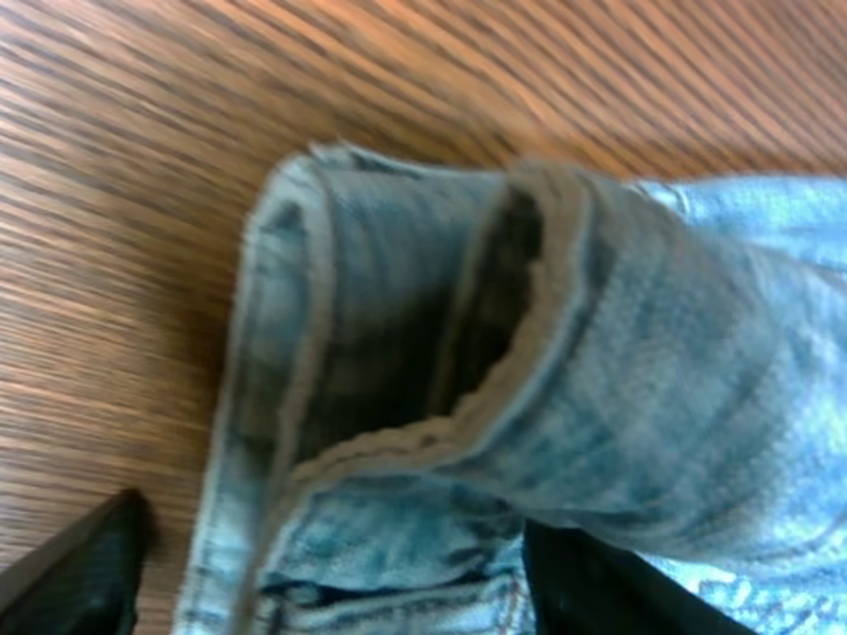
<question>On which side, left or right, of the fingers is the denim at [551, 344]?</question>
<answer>right</answer>
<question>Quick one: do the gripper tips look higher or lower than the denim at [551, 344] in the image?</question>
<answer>lower</answer>
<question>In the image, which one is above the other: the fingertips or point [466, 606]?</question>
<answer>the fingertips</answer>
